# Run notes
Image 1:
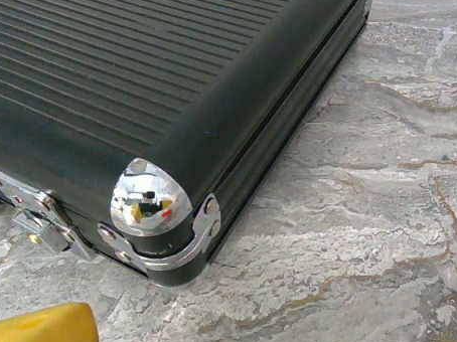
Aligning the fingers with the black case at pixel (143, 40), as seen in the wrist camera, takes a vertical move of 2 inches up.
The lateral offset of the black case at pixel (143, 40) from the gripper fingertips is 2 inches left.
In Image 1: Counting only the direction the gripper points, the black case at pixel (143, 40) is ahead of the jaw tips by 3 inches.
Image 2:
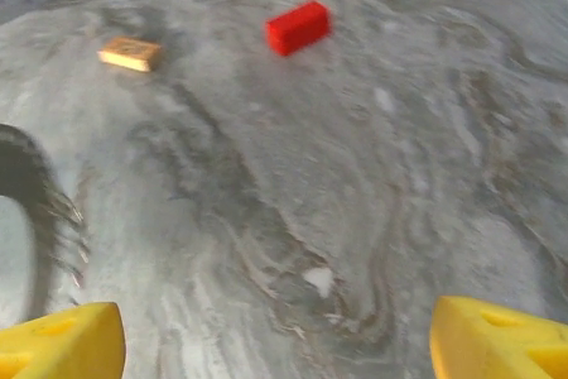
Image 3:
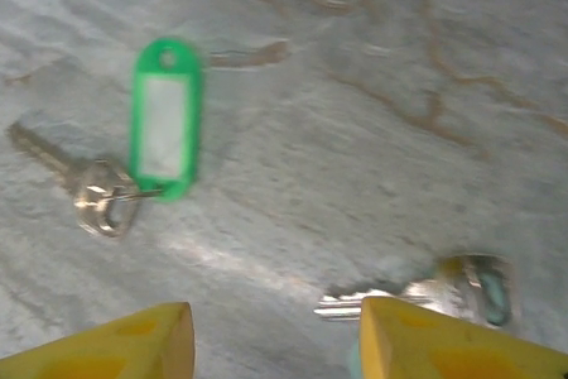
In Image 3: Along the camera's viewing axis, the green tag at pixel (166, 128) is 6 inches out.
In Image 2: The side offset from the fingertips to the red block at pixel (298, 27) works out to 1 inch right.
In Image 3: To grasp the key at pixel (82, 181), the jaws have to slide left.
